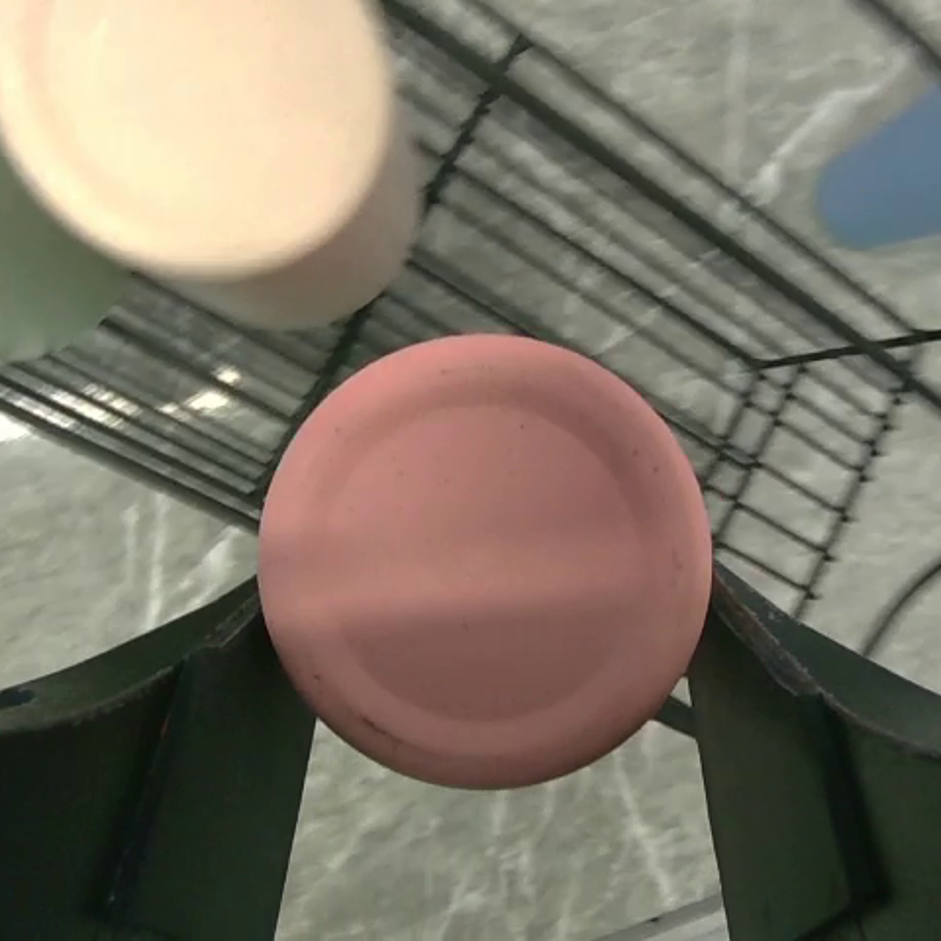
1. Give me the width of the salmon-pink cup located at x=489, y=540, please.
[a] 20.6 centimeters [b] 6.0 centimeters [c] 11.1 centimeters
b
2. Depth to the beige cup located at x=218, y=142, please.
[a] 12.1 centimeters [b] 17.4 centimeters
a
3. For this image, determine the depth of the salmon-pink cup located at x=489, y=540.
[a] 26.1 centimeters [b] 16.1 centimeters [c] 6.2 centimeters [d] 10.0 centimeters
d
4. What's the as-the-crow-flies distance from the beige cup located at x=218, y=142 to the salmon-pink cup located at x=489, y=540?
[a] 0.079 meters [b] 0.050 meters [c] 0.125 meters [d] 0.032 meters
a
